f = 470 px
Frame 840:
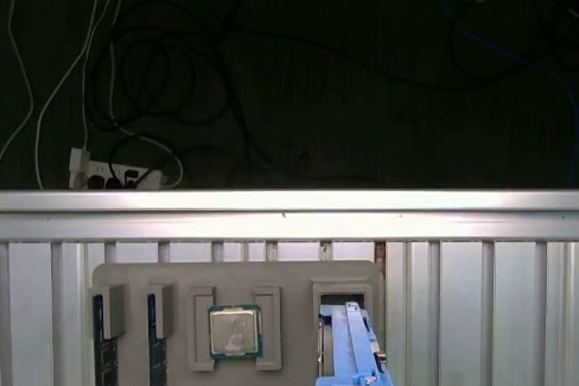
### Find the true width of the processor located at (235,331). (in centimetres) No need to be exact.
4 cm

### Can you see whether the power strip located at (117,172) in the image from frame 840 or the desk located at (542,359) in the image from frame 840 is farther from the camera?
the power strip

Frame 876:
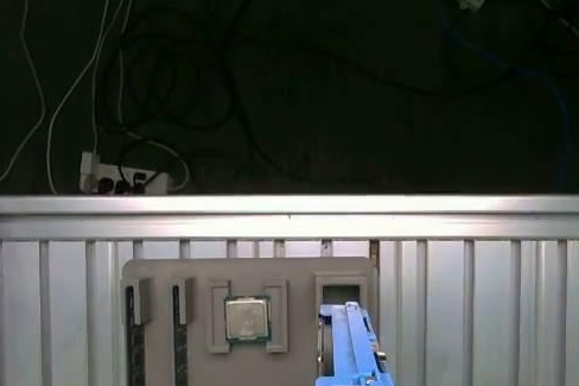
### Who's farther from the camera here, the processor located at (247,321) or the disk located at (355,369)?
the processor

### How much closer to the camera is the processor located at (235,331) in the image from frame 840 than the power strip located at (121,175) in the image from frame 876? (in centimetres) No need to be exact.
87 cm

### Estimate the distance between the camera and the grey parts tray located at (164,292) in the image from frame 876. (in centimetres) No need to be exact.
39 cm

